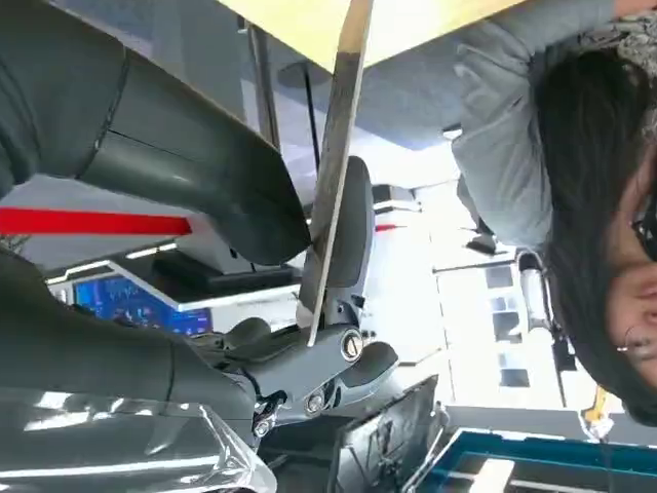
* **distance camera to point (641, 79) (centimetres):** 62.6
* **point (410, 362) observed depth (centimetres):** 465.3
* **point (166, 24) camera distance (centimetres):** 118.8
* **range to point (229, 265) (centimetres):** 108.8
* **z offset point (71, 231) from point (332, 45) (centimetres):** 31.8
